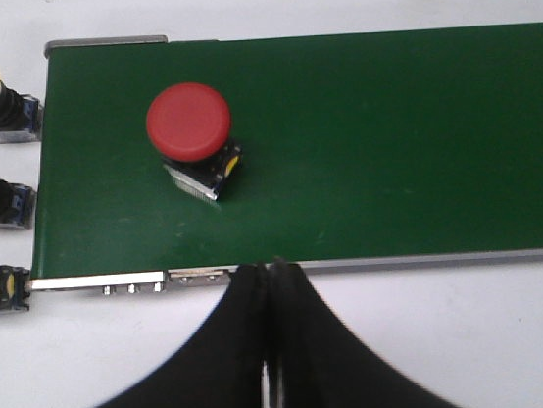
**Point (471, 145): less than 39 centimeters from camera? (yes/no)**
yes

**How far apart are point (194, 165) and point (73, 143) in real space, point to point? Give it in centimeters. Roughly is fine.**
approximately 9 centimeters

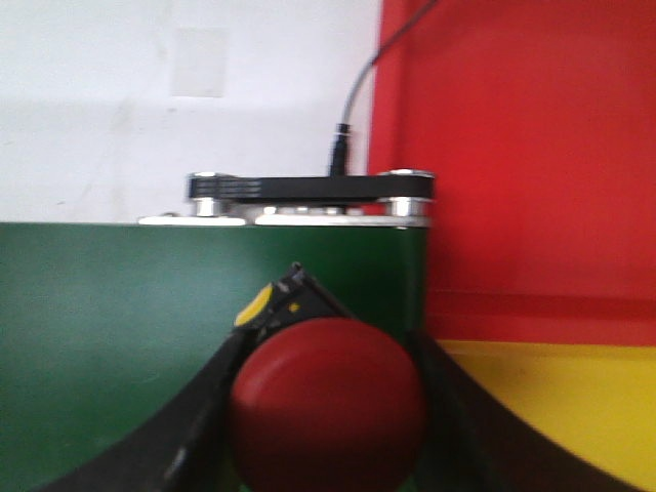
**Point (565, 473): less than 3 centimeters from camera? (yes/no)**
no

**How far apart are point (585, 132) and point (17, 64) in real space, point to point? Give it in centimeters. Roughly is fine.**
approximately 33 centimeters

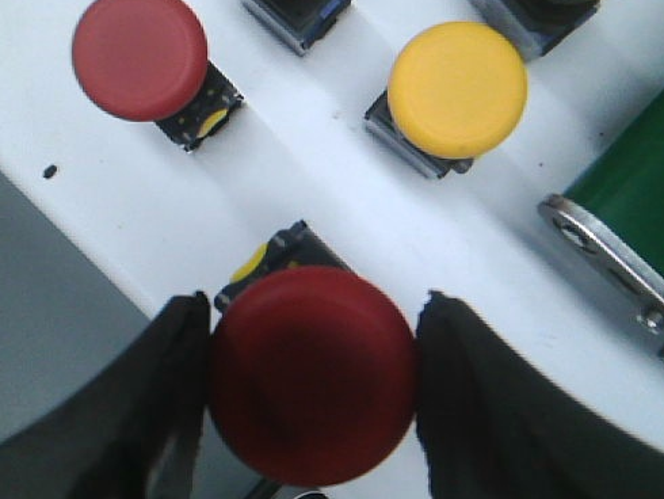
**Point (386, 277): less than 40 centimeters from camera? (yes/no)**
yes

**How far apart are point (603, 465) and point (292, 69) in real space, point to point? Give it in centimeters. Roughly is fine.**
approximately 21 centimeters

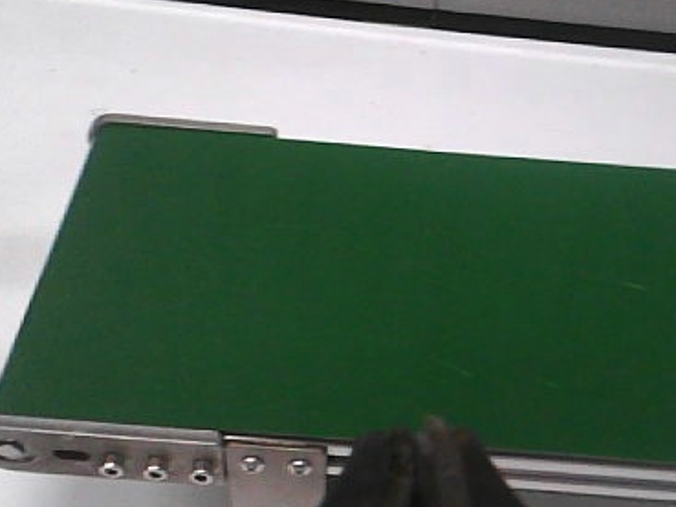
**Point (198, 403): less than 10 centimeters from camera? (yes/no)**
no

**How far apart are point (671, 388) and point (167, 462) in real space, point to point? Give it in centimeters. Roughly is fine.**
approximately 17 centimeters

